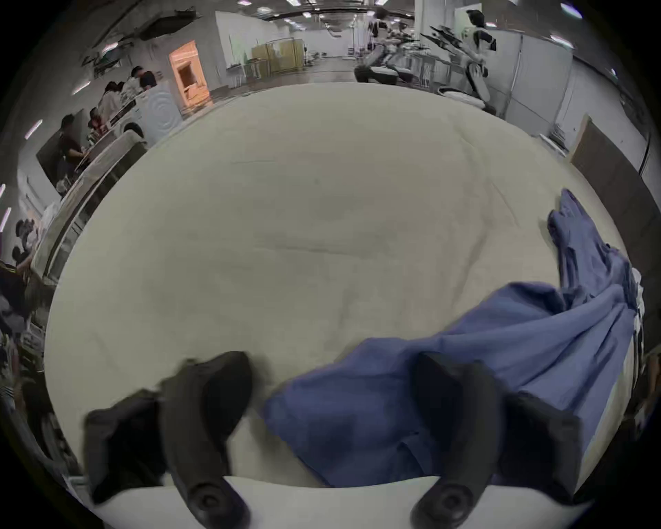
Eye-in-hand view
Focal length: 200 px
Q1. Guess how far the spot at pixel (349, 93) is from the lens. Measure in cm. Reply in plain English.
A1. I'd say 37.4 centimeters.

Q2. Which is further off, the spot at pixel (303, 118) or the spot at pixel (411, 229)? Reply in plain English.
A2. It's the spot at pixel (303, 118).

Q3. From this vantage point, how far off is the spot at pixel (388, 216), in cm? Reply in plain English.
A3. 14.7 centimeters from the camera.

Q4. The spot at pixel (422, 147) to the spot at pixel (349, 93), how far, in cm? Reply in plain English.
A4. Best guess: 34.7 centimeters.

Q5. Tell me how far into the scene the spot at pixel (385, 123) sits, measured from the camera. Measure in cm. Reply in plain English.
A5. Around 24.5 centimeters.

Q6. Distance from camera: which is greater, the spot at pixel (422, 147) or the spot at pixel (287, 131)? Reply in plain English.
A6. The spot at pixel (287, 131), by depth.

